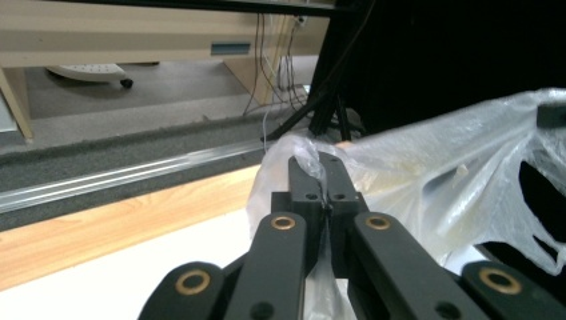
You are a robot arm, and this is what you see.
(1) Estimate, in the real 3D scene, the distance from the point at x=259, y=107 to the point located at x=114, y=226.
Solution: 141.0cm.
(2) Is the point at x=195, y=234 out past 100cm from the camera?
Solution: No.
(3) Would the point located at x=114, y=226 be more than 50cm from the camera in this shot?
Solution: No.
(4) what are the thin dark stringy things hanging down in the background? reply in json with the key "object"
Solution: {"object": "cables"}
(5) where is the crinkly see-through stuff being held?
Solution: between the gripper's fingers
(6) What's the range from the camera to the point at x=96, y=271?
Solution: 35.4cm.
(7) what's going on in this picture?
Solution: a dark two-fingered gripper is pinching some clear, crinkly plastic over a white surface with a wooden edge, with an office-like floor and loose cables in the background.
